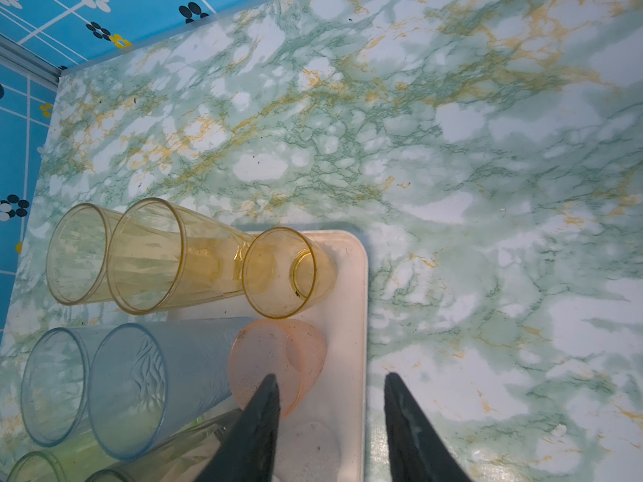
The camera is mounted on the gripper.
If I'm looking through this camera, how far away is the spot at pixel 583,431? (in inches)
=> 8.0
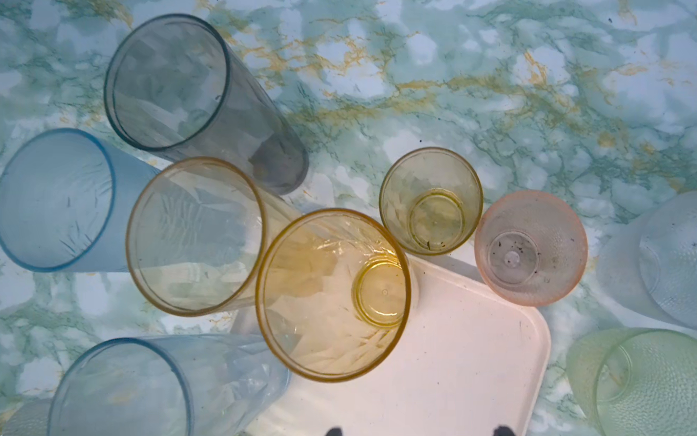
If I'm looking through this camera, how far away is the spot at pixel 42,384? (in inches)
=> 16.1
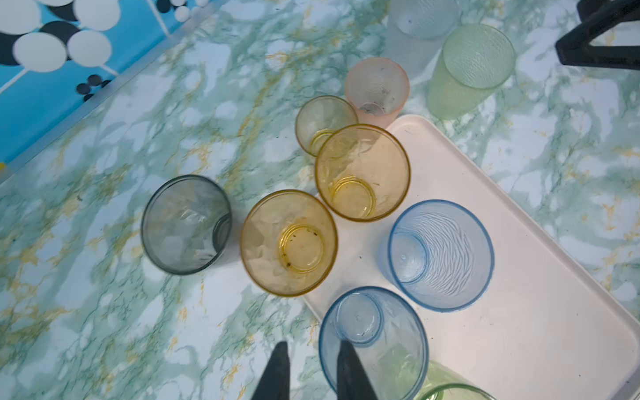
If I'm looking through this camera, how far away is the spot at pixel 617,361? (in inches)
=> 13.7
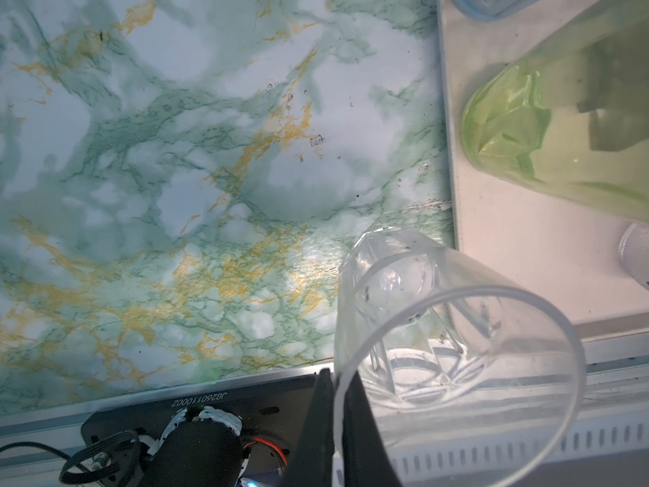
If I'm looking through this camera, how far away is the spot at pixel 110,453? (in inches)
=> 9.7
